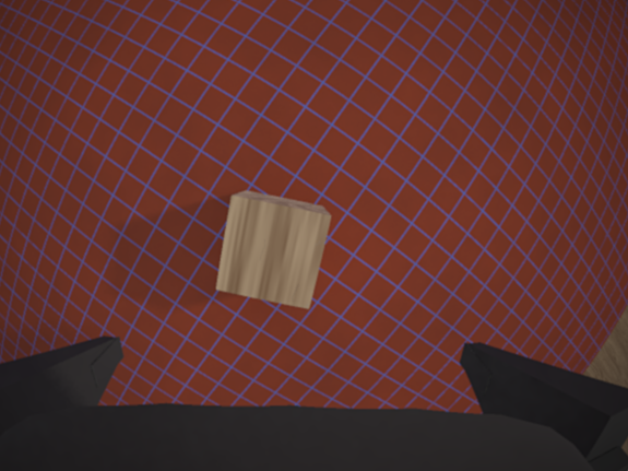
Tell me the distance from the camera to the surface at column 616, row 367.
137.9 centimeters
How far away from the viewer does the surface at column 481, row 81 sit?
16.4 centimeters
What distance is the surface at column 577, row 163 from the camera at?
17.6 centimeters
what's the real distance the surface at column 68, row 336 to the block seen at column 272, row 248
17.2 centimeters
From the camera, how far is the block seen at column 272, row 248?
13.3 centimeters
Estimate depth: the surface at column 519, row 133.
17.0 centimeters
